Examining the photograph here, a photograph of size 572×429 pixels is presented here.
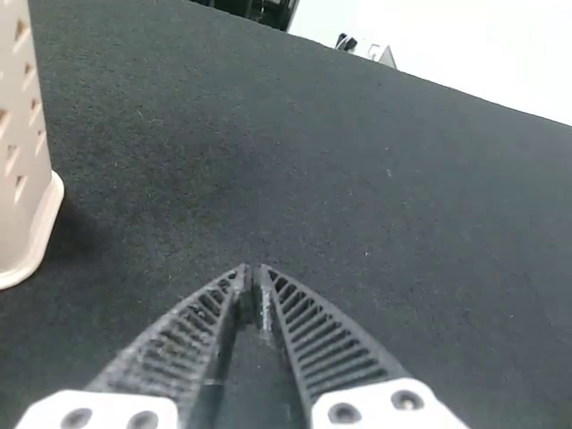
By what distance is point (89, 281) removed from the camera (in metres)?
0.197

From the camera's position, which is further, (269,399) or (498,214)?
(498,214)

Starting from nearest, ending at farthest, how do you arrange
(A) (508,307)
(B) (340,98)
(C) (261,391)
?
1. (C) (261,391)
2. (A) (508,307)
3. (B) (340,98)

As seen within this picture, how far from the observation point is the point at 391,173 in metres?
0.318

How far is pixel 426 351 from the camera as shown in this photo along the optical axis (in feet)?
0.739

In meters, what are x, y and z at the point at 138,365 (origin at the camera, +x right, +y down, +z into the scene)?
(-0.032, 0.034, 0.090)

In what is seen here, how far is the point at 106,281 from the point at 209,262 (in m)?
0.052

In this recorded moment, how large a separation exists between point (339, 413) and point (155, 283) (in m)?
0.148

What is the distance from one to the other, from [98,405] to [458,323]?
8.72 inches

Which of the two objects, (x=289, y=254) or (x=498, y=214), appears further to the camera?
(x=498, y=214)

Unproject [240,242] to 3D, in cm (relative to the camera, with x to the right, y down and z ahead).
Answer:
(-2.4, 1.9, 23.5)

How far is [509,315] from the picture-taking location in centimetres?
26.0

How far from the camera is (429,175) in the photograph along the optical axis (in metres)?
0.333

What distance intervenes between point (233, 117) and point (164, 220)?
0.360 ft

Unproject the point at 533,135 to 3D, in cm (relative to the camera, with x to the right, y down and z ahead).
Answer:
(28.4, -8.4, 45.9)

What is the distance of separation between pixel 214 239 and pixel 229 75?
0.167 metres

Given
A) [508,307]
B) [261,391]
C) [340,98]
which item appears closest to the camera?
[261,391]

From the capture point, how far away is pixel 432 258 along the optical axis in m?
0.272

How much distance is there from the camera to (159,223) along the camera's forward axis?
227 mm

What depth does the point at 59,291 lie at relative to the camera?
0.621 ft

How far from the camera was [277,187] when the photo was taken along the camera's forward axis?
0.892 feet

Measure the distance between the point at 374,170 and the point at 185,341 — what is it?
0.246 m
